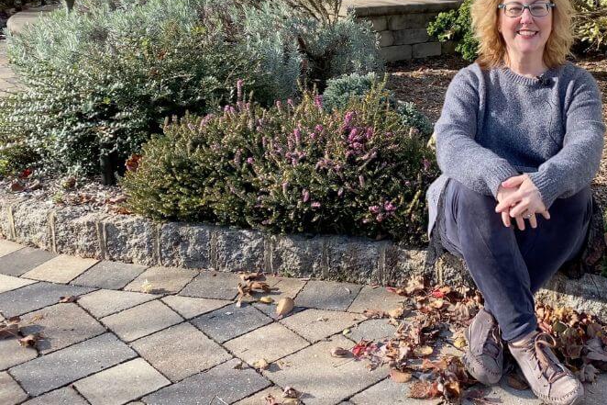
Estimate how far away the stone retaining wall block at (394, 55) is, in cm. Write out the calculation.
Opposite edges: (381, 55), (412, 51)
Actual size ≈ 28.8 cm
Apparent size = √((412 − 381)² + (55 − 51)²) = 31 px
Focal length ≈ 720 px
Depth = focal length × actual size ÷ apparent size = 720 × 28.8 ÷ 31 = 668.9 cm
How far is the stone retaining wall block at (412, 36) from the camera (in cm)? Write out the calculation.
Opposite edges: (393, 38), (428, 34)
Actual size ≈ 32.7 cm
Apparent size = √((428 − 393)² + (38 − 34)²) = 35 px
Depth = focal length × actual size ÷ apparent size = 720 × 32.7 ÷ 35 = 672.7 cm
